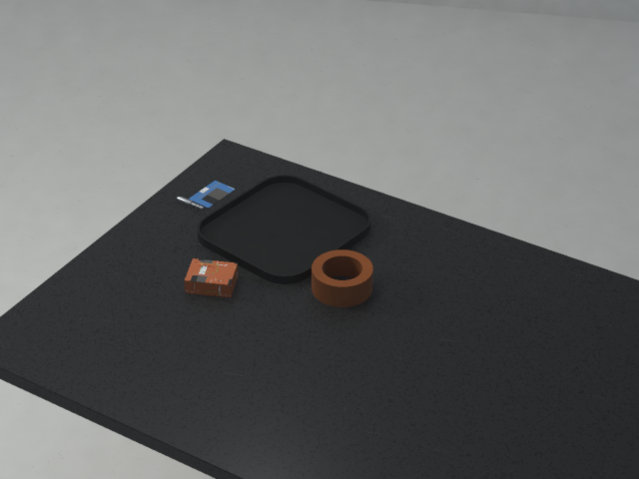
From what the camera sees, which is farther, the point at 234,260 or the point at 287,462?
the point at 234,260

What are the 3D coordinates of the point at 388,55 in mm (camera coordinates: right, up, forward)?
(254, 675, 5347)

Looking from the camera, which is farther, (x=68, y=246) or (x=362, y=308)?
(x=68, y=246)

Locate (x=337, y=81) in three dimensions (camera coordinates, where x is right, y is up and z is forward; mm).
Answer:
(66, 563, 5193)

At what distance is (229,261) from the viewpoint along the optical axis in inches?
111.37

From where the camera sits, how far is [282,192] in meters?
3.018

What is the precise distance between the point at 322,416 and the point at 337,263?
1.289 ft

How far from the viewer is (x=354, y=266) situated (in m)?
2.769

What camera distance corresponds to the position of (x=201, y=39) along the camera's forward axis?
544.3 centimetres

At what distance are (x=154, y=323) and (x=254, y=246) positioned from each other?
29.2cm

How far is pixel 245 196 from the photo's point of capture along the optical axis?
2.989m

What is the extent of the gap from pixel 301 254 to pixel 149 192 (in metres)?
1.862

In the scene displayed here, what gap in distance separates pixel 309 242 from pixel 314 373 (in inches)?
15.14

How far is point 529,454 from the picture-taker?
2404 mm

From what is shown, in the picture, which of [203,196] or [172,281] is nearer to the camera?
[172,281]

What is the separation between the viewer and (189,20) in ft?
18.258

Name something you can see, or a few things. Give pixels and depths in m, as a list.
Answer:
- box (211,277): 2.736 m
- tray (283,228): 2.915 m

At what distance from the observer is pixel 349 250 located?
2778 millimetres
